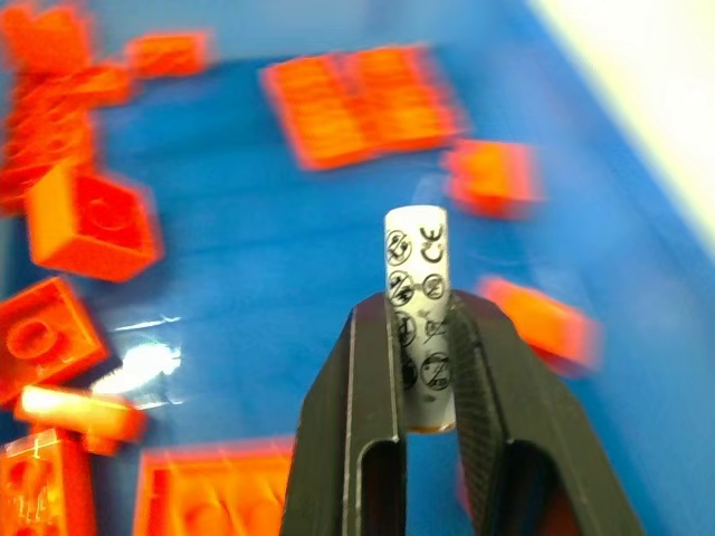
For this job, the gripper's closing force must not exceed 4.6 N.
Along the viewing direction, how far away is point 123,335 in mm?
157 mm
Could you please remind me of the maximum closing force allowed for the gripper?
The maximum closing force allowed is 4.6 N.
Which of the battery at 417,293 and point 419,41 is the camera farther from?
point 419,41
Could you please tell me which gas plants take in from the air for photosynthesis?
Carbon dioxide
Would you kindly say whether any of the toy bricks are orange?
Yes, there are orange toy bricks in view.
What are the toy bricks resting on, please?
On a shiny blue surface
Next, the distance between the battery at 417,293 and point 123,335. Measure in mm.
117 mm
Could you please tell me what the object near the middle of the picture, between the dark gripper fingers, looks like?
A small white cylinder with printed symbols
